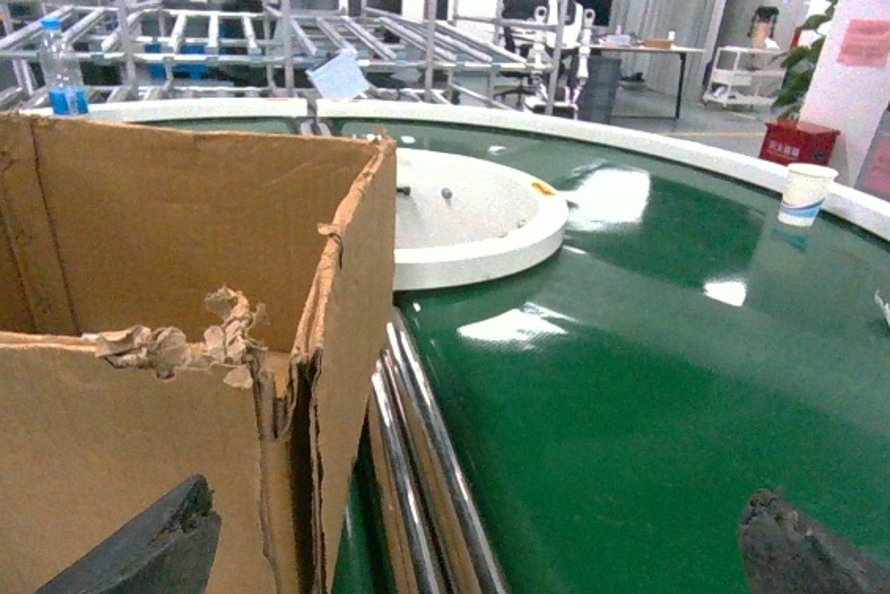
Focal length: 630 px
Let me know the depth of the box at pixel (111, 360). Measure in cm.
17.8 cm

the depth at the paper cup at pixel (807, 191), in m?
0.983 m

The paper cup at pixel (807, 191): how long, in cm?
10.0 cm

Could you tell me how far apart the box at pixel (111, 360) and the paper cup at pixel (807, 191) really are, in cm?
109.6 cm

